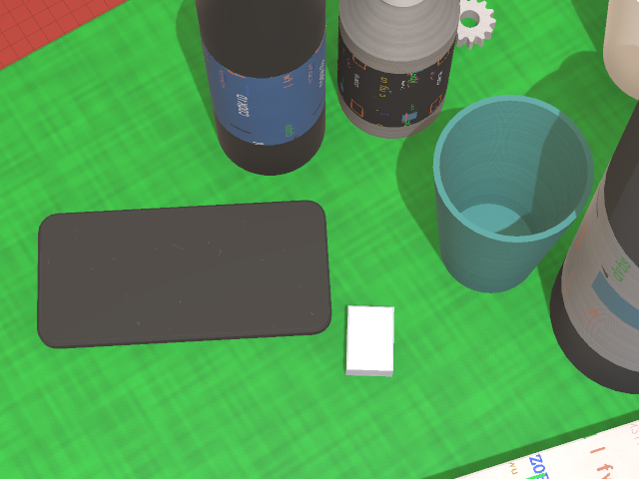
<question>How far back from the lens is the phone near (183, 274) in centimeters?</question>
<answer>74.6</answer>
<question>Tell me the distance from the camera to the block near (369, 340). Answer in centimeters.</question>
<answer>72.9</answer>
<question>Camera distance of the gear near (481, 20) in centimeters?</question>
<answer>79.8</answer>
